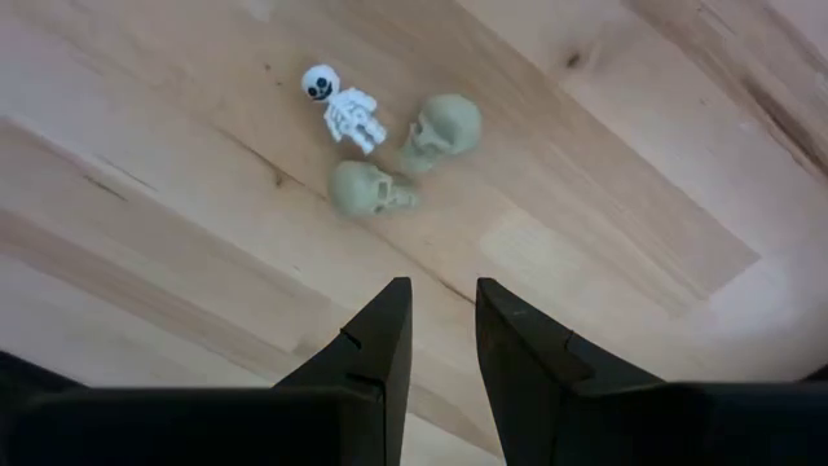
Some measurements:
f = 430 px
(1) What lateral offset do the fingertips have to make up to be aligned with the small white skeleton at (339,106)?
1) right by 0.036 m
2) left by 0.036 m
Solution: 2) left by 0.036 m
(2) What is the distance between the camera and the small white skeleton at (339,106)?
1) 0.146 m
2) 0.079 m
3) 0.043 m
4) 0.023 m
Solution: 1) 0.146 m
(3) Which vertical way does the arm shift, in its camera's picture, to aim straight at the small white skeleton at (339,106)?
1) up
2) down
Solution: 1) up
